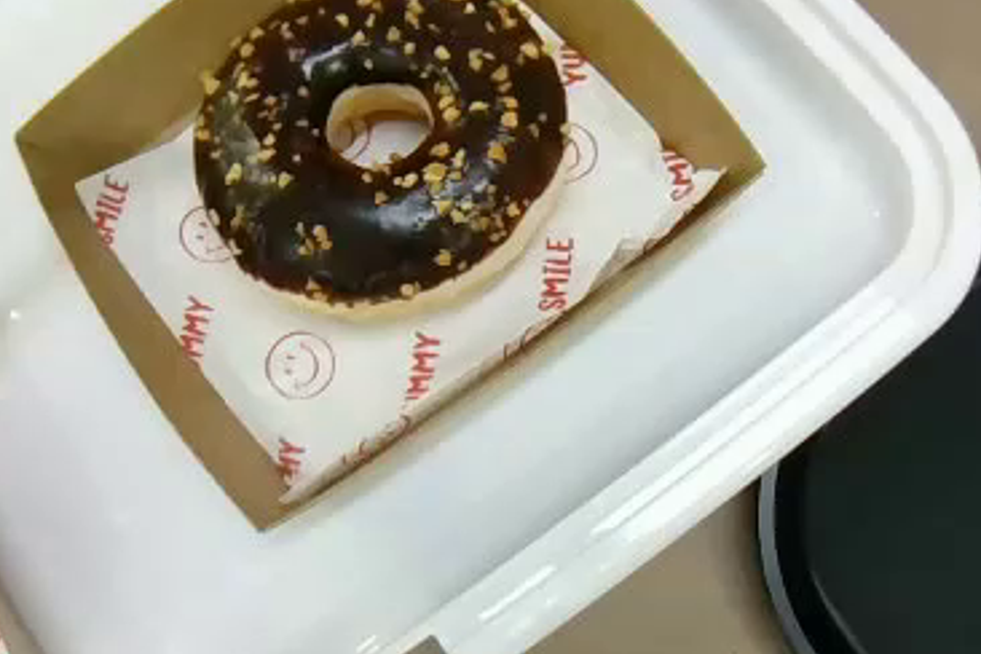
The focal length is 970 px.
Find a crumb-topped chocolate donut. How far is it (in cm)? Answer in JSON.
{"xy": [347, 237], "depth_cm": 21.7}
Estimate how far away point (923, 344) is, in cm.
23.1
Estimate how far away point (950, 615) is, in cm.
22.2
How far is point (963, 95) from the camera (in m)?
0.23
